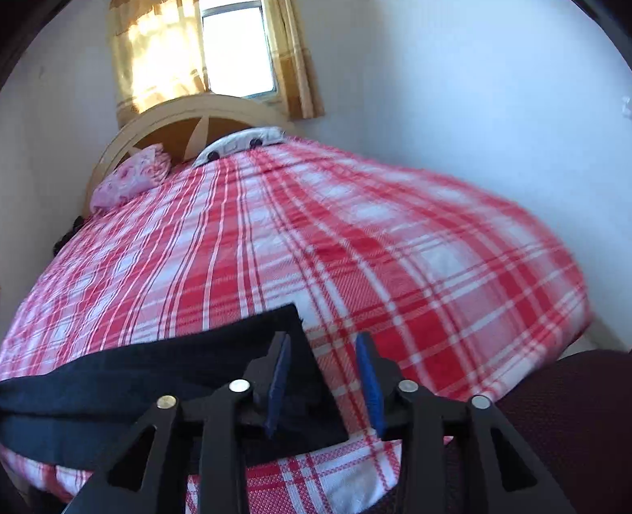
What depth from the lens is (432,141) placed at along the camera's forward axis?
4.432 feet

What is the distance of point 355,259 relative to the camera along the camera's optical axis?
266 millimetres

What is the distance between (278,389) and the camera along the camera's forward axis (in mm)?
79

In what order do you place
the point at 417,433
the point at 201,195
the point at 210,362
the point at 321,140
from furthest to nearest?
the point at 321,140, the point at 201,195, the point at 210,362, the point at 417,433

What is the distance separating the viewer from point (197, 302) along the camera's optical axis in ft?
0.82

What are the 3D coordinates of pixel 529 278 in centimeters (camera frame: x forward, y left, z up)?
(21.0, -25.1, -2.0)

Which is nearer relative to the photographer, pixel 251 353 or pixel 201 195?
pixel 251 353

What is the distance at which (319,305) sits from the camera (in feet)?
0.72

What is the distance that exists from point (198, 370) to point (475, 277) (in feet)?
0.93

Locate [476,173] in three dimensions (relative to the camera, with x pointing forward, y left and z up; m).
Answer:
(1.122, -0.888, 0.481)

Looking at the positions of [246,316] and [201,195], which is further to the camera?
[201,195]

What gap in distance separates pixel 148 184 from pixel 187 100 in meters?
0.74

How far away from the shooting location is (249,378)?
7.8 cm

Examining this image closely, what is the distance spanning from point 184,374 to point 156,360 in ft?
0.15

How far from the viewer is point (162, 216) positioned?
644 millimetres

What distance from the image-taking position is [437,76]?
106.6 cm

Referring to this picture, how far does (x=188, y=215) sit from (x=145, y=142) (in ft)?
4.46

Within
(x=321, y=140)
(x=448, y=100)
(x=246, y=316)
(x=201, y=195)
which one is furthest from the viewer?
(x=321, y=140)

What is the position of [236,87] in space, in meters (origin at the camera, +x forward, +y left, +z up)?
(1.498, 0.608, 1.302)

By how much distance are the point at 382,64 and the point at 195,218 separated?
5.876ft

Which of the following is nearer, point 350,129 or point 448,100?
point 448,100

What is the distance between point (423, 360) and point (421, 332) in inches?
0.98

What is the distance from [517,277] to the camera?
214 mm
